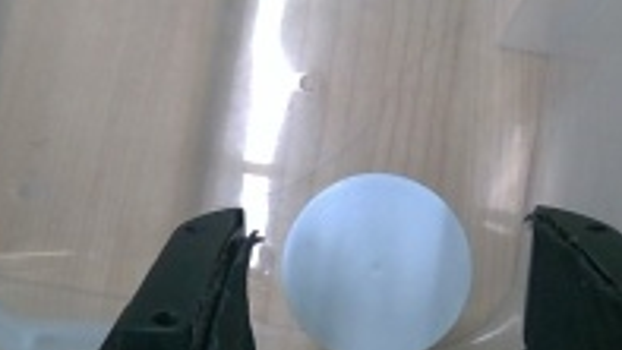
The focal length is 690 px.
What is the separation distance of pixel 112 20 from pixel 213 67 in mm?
35

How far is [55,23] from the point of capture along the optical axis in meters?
0.215

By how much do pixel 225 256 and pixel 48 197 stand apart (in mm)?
136

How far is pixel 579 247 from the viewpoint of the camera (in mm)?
89

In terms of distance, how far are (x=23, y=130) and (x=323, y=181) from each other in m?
0.093

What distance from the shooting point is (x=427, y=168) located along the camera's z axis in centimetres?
20.2

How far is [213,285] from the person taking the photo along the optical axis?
0.083 meters

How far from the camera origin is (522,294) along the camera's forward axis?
19.6 cm

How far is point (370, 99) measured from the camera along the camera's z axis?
0.206 m

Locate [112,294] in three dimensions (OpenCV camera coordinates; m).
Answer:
(-0.060, 0.036, 0.204)

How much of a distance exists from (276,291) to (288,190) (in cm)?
3.0

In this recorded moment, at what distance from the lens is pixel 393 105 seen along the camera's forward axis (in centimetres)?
20.5

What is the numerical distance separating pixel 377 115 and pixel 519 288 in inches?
2.58

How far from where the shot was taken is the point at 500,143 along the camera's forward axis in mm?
201

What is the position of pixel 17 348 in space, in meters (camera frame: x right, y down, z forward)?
(-0.089, 0.053, 0.204)

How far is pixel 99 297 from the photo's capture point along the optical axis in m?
0.204

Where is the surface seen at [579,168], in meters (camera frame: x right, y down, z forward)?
(0.078, -0.002, 0.199)

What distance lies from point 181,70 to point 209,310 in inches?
5.56
